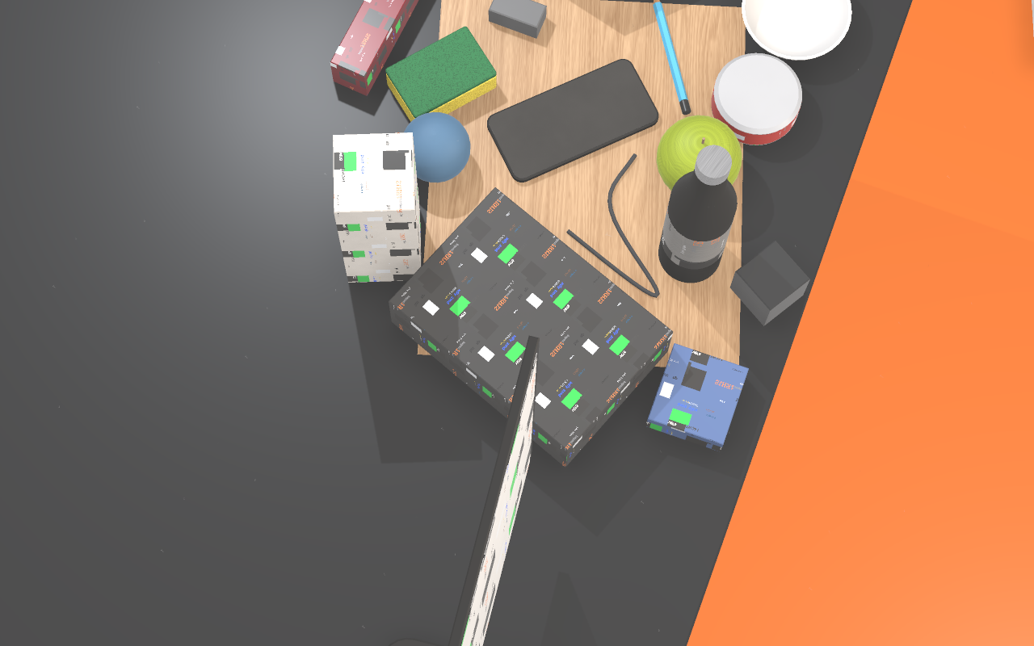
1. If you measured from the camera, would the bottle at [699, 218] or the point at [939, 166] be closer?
the bottle at [699, 218]
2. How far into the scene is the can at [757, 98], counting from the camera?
1.99 meters
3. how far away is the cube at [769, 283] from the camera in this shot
1.92 meters
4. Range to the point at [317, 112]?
2.02 meters
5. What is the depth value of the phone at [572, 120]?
2.01 meters
